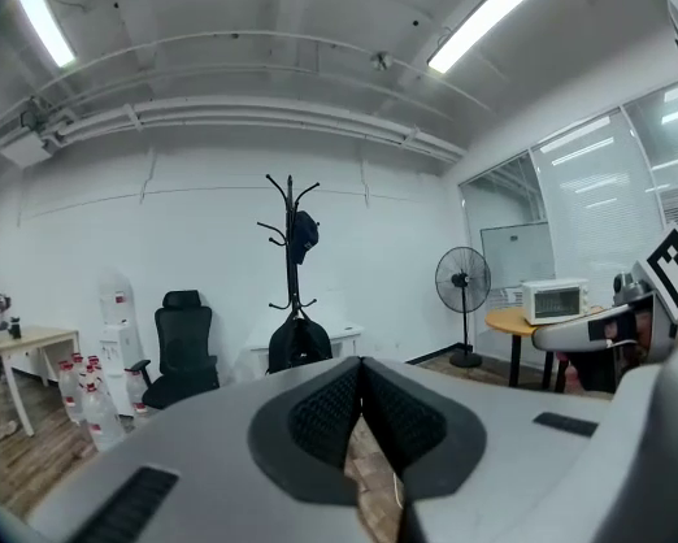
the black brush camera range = No black brush visible.
camera depth of the spot at [450, 287] = 2.14 metres.
backpack (x, y) = [298, 347]
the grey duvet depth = Not in this picture.
the spot at [518, 366] distance from viewpoint = 1.13 metres.
